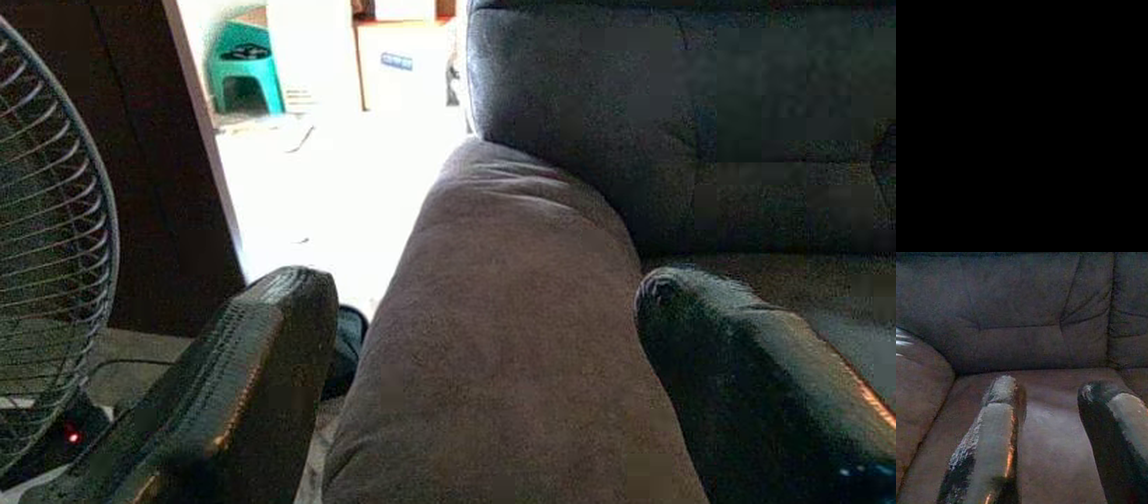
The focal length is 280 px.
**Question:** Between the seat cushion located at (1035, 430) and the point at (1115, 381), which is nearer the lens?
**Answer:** the seat cushion located at (1035, 430)

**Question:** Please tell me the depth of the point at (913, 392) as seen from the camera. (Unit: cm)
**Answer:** around 59.4 cm

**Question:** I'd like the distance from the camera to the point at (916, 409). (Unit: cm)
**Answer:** around 57.0 cm

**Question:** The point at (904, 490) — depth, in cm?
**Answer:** around 46.9 cm

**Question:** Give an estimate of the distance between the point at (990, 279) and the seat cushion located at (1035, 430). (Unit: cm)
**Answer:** around 42.5 cm

